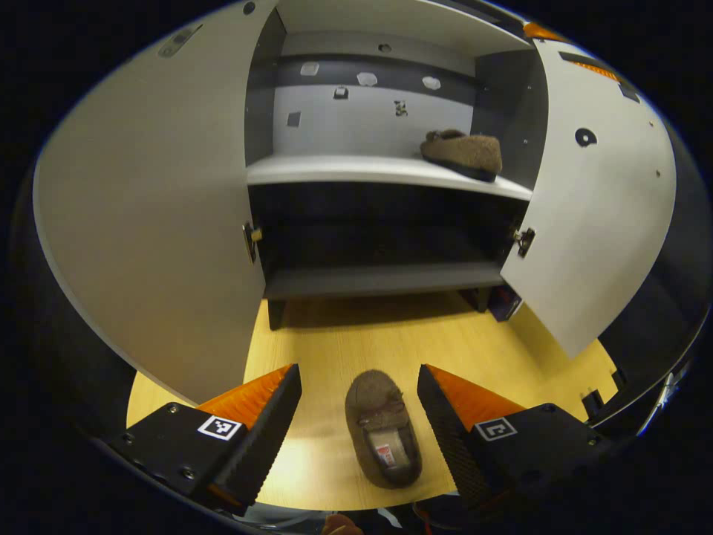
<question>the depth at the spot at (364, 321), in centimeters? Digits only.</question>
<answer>44.8</answer>
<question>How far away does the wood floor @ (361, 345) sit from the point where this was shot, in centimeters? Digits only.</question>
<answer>39.6</answer>
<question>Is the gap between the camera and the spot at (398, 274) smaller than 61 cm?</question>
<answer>Yep</answer>
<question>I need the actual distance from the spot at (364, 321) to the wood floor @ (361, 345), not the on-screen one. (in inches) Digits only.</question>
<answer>2.5</answer>
